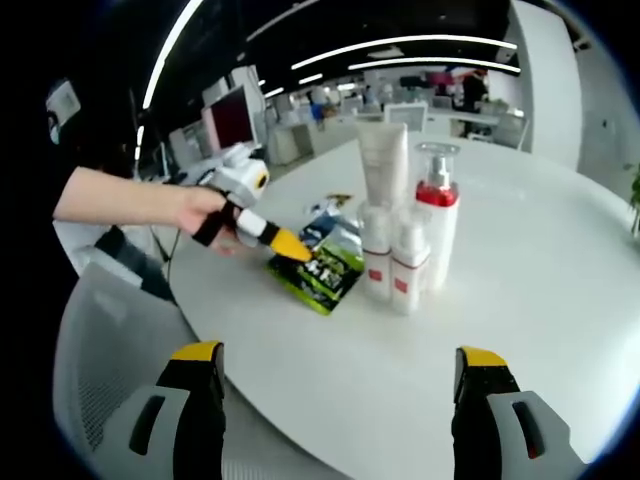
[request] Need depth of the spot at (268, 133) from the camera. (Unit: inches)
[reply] 127.0 in
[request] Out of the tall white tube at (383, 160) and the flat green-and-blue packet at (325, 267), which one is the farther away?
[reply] the flat green-and-blue packet
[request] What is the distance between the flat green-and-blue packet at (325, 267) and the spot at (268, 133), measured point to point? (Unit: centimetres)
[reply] 380.6 cm
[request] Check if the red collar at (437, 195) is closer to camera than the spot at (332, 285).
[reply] yes
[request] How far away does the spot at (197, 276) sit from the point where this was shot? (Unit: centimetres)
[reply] 36.0 cm
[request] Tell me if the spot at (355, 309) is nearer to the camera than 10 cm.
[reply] no
